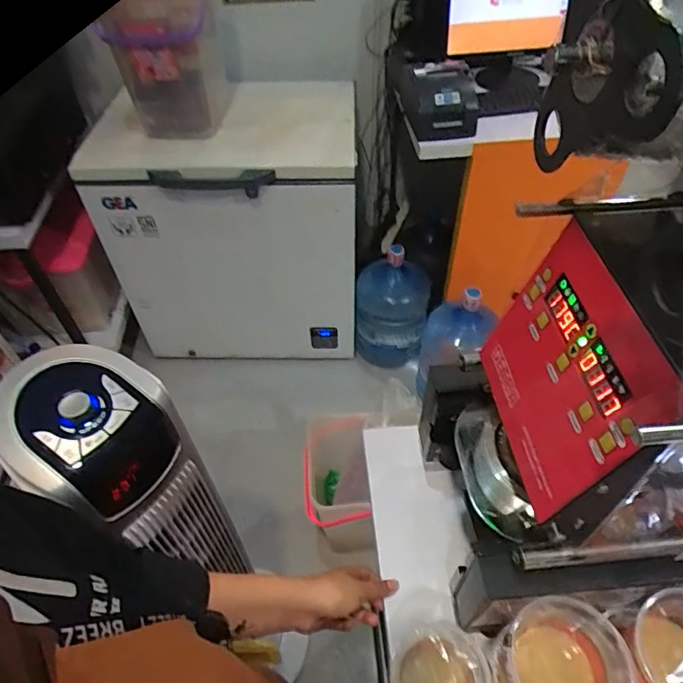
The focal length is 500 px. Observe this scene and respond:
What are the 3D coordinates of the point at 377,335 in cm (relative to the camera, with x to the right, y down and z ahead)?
(13.6, -2.1, 188.1)

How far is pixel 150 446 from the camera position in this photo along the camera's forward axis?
577 mm

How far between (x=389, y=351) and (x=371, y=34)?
3.828ft

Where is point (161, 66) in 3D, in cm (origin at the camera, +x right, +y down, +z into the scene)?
(-47.9, -73.0, 133.7)

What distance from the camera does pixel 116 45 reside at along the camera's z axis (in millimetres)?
1361

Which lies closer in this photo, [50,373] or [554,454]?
[554,454]

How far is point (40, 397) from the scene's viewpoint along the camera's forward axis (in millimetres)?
529

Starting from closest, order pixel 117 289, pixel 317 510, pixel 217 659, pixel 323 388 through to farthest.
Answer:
pixel 217 659 → pixel 317 510 → pixel 117 289 → pixel 323 388

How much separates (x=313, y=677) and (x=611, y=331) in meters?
1.322

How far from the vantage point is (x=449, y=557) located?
0.629 m

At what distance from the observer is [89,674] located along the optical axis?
245 mm

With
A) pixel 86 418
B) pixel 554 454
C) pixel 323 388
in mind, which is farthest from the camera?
pixel 323 388

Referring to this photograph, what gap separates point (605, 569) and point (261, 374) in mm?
1732

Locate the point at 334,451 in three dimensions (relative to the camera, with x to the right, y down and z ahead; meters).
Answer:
(-0.021, 0.331, 1.516)

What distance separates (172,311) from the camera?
1.872 metres

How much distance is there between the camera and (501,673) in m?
0.468

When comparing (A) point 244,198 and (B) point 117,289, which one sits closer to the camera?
(A) point 244,198

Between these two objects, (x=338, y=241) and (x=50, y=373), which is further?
(x=338, y=241)

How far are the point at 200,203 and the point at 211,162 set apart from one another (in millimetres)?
190

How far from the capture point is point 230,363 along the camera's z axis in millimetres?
2047

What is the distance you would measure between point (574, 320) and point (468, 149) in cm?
117.4

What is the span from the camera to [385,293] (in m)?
1.826

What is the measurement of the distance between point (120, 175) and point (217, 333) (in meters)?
0.698
